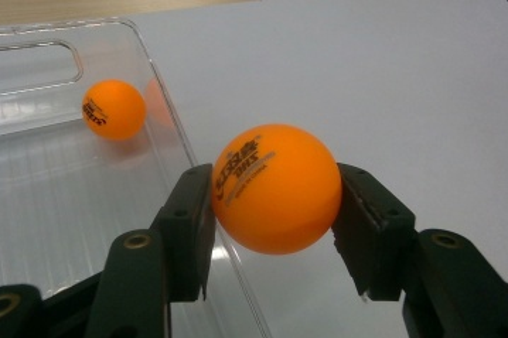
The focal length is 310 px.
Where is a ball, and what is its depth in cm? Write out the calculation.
Position in the image: (112, 99)
Opposite edges: (113, 79), (113, 139)
Apparent size = 139 - 79 = 60 px
Physical size: about 3.7 cm
Distance = focal length * physical size / apparent size = 310 * 3.7 / 60 = 19.1 cm
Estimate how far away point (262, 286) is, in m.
0.197
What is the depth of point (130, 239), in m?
0.071
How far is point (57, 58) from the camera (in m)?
0.249
